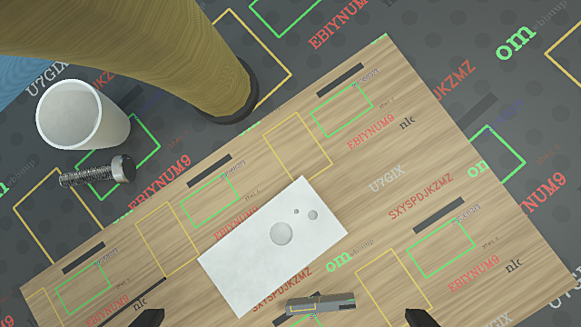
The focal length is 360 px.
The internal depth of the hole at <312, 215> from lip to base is 0.5 cm.
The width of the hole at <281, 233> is 2.8 cm.
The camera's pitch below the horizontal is 81 deg.
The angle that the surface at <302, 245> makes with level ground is 0 deg.
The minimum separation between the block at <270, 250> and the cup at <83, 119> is 18.2 cm.
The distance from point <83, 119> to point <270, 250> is 30.3 cm.
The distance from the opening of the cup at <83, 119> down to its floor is 7.8 cm.
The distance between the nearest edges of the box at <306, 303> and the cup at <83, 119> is 29.2 cm.
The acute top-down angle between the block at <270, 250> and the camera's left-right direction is 38 deg.
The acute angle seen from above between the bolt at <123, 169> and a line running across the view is 10 deg.
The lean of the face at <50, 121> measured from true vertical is 7 deg.
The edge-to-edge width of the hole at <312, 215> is 1.2 cm.
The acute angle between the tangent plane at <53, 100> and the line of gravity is 6 deg.
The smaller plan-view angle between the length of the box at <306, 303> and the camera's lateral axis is 8 deg.
